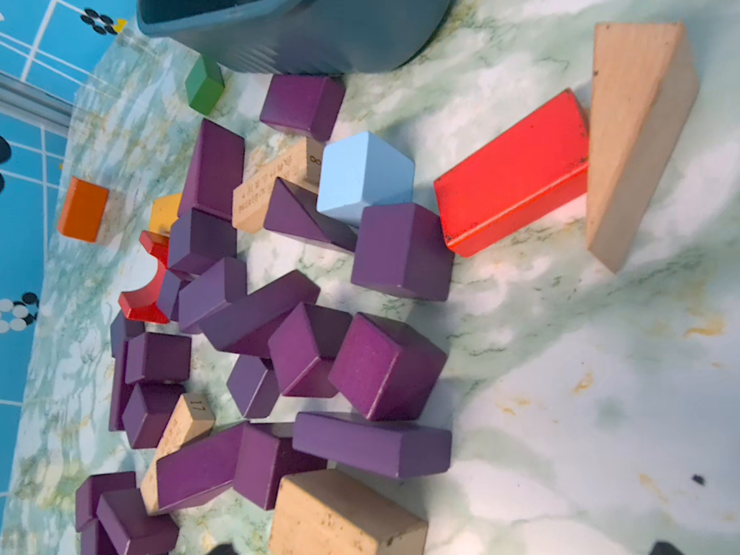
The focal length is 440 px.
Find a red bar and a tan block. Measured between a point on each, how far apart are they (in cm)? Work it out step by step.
Red bar: pixel (516, 173), depth ~ 15.5 cm
Tan block: pixel (346, 543), depth ~ 15.4 cm
Gap across the image ~ 13.6 cm
Depth gap = 15.5 - 15.4 = 0.1 cm
Total distance = sqrt(gap across the image**2 + depth gap**2) = sqrt(13.6**2 + 0.1**2) = 13.6 cm
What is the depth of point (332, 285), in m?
0.227
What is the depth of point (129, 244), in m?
0.406
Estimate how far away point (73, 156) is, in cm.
59.4
